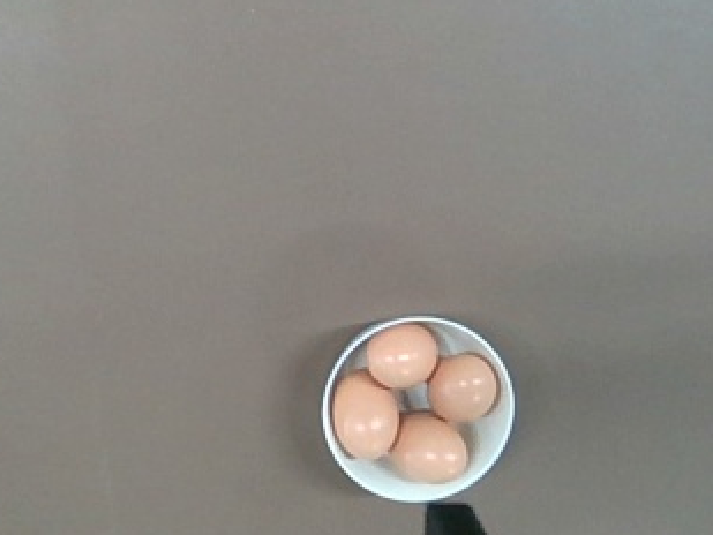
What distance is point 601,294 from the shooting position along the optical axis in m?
0.615

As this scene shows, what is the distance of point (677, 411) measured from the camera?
63.9 centimetres

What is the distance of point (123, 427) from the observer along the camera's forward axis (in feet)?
1.924

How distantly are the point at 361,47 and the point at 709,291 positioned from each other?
281 mm

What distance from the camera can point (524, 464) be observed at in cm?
63.1

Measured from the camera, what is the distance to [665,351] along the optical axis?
62.9cm

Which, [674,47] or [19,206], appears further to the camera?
[674,47]

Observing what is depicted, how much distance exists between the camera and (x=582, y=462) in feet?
2.087

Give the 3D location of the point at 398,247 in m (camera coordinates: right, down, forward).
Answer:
(0.025, -0.013, 0.589)

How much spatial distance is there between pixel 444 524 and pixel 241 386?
1.507 ft

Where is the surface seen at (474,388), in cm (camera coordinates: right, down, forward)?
(6.8, 7.2, 55.7)

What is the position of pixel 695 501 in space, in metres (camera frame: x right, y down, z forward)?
(0.226, 0.157, 0.653)

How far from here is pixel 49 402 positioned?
0.576m

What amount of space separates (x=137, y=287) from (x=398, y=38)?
23.0 cm

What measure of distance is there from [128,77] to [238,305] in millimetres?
163

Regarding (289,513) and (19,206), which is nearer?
(19,206)

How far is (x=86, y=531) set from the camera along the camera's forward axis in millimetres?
597

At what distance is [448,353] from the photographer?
1.917 feet

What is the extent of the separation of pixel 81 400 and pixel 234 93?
0.737 feet

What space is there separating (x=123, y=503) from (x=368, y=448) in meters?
0.175

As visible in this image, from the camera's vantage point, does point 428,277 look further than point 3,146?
Yes
